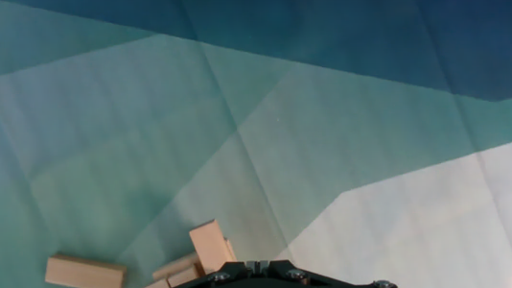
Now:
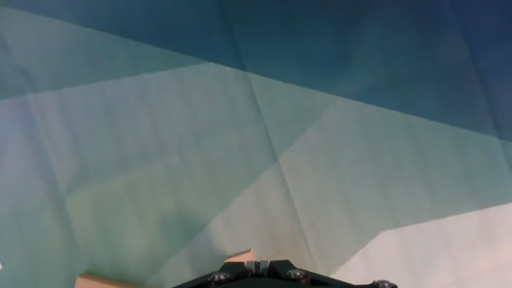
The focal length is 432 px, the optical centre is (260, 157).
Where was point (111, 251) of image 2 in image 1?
[79, 230]
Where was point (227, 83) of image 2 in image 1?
[180, 55]
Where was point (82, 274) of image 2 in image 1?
[54, 254]
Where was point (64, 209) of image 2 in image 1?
[29, 193]
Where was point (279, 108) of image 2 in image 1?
[234, 78]
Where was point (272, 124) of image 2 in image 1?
[229, 94]
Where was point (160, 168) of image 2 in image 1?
[120, 146]
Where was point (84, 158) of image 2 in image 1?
[43, 141]
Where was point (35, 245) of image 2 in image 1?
[4, 230]
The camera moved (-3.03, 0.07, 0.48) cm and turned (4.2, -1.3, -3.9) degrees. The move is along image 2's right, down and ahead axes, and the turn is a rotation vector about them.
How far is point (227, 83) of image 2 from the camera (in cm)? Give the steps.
Match in image 1: (180, 55)
Lens distortion: small
Without the rotation = (180, 55) rotated by (-4.2, 1.3, 3.9) degrees = (197, 83)
Parallax in x = 197 - 227 = -30 px
Pixels from centre = 197 - 260 = -63 px
Depth = (focal length * move right - pixels from centre * move ahead) / parallax = (432 * (-3.03) - (-63) * 0.48) / (-30) = (-1308.96 - (-30.24)) / (-30) = -1278.72 / (-30) = 42.6 cm
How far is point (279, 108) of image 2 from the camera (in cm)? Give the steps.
Match in image 1: (234, 78)
Lens distortion: small
Without the rotation = (234, 78) rotated by (-4.2, 1.3, 3.9) degrees = (248, 109)
Parallax in x = 248 - 279 = -31 px
Pixels from centre = 248 - 260 = -12 px
Depth = (focal length * move right - pixels from centre * move ahead) / parallax = (432 * (-3.03) - (-12) * 0.48) / (-31) = (-1308.96 - (-5.76)) / (-31) = -1303.2 / (-31) = 42.0 cm
